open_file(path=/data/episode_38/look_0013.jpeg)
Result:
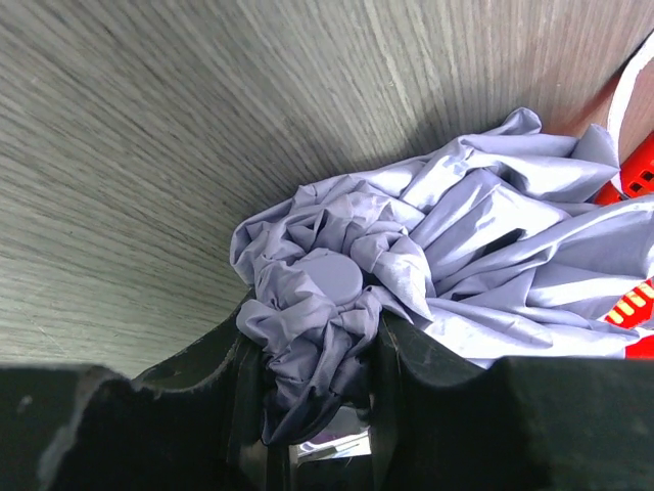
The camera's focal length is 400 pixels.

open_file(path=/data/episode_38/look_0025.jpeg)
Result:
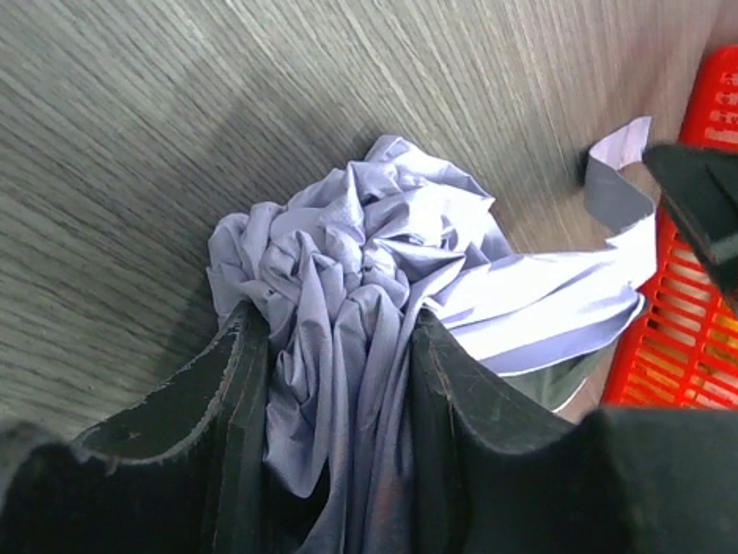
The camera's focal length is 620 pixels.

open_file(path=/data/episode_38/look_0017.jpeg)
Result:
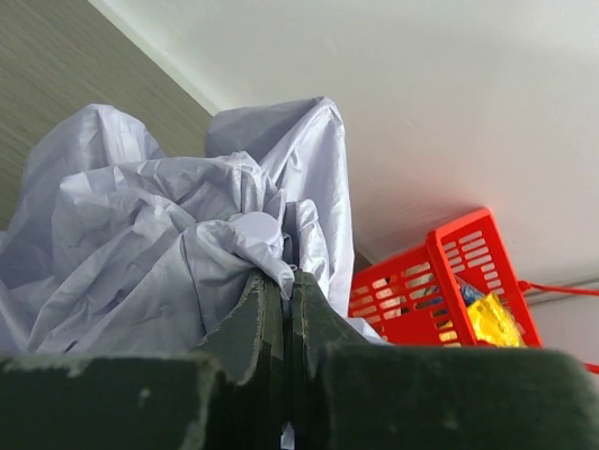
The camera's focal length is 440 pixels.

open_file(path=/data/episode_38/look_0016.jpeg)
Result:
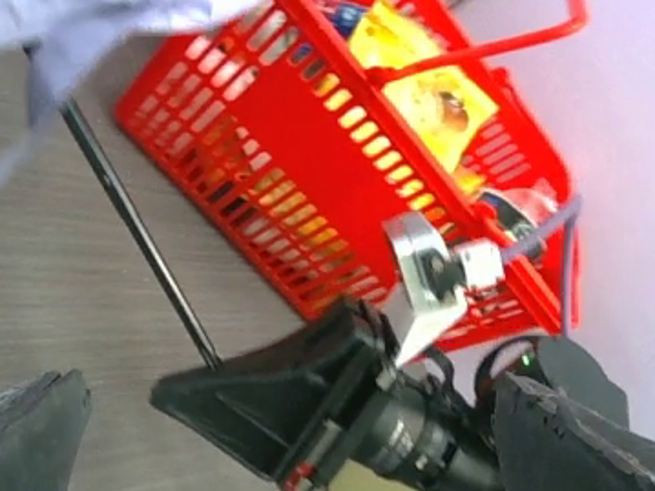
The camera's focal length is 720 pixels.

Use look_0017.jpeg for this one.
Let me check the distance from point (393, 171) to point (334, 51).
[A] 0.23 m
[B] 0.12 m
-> [A]
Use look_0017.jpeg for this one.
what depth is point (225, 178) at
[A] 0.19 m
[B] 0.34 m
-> [A]
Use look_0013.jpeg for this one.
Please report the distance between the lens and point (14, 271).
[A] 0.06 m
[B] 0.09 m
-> [B]
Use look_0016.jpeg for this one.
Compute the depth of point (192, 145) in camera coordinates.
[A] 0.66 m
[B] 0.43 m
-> [A]
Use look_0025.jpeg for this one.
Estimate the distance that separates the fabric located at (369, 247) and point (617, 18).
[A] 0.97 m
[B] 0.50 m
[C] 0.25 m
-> [C]
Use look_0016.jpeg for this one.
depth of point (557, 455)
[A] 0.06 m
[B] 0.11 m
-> [B]
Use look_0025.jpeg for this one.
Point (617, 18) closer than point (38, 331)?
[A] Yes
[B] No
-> [B]
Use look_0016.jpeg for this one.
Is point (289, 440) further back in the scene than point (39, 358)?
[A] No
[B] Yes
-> [A]
